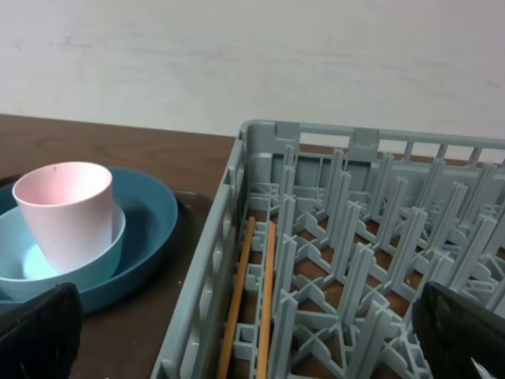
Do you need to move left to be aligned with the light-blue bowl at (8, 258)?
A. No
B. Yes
B
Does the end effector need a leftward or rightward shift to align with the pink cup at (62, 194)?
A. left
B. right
A
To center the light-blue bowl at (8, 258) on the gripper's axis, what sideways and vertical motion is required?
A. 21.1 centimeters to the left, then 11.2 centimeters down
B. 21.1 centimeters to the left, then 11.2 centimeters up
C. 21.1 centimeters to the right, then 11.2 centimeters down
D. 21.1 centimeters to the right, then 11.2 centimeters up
A
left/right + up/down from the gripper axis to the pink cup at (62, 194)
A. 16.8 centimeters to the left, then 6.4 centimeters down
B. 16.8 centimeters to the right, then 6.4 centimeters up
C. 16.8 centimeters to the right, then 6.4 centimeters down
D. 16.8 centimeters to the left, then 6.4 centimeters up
A
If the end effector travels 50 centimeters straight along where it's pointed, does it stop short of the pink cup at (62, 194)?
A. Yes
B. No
B
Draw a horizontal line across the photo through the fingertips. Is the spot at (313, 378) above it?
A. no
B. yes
A
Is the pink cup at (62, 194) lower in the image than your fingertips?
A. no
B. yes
A
